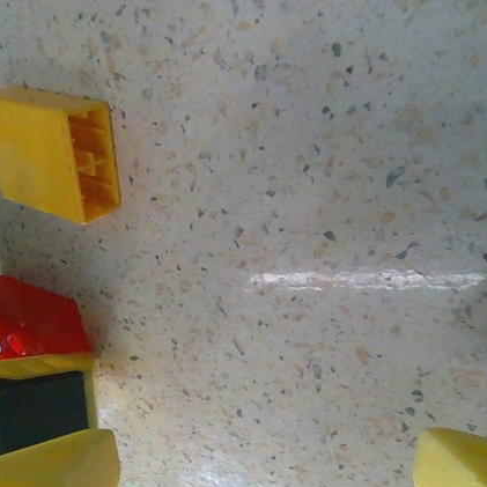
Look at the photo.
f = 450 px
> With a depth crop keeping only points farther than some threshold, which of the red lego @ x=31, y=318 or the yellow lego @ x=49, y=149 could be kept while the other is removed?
the red lego
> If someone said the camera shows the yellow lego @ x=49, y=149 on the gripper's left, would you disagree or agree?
agree
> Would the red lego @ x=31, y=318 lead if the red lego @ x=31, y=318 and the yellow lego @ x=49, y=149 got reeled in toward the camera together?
no
